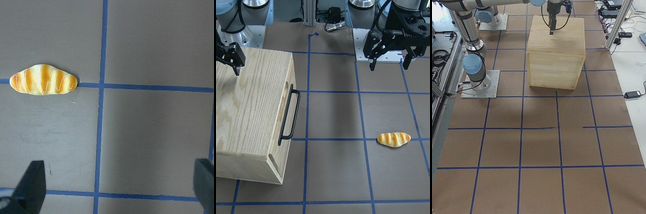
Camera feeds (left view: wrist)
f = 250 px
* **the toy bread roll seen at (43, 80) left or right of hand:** Left
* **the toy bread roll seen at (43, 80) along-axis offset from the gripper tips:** 0.32 meters
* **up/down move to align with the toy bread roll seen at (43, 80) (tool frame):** Up by 0.02 meters
